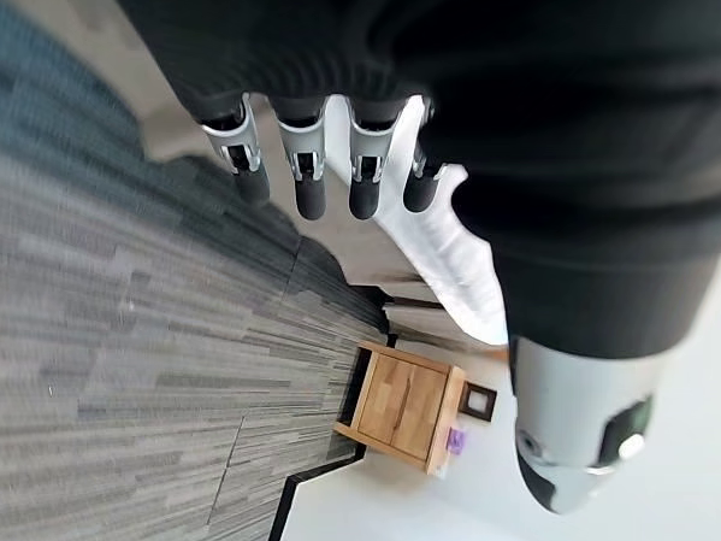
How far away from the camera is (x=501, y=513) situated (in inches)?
47.38

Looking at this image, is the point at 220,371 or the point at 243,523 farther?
the point at 243,523

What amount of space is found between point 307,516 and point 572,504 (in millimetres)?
1186

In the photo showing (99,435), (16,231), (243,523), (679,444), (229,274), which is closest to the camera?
(16,231)

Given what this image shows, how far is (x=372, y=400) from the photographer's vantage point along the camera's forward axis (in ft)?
4.064

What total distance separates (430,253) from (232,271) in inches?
18.68

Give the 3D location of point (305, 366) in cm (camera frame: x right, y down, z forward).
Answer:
(-16.1, 28.1, 108.2)

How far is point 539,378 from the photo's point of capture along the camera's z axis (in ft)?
0.296

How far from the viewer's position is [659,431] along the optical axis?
113.2 cm

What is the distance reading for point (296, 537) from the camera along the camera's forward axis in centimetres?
107.4

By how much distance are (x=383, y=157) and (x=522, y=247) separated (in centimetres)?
9.8

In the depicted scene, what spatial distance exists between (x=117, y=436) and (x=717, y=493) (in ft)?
5.140

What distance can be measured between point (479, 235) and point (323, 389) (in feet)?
3.854

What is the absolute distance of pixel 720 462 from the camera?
3.466 ft

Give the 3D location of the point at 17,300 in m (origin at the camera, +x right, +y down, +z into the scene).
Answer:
(-0.479, 0.043, 0.530)

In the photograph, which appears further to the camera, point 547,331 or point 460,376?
point 460,376

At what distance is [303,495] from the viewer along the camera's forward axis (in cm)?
110.4

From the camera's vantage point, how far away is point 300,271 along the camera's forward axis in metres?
1.005

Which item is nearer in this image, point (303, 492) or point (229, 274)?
point (229, 274)

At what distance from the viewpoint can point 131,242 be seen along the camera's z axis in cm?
64.6

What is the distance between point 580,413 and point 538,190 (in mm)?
60

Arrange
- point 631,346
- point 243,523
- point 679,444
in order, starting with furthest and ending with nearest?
point 679,444, point 243,523, point 631,346

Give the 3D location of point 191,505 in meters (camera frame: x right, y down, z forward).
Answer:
(-0.385, 0.538, 0.837)
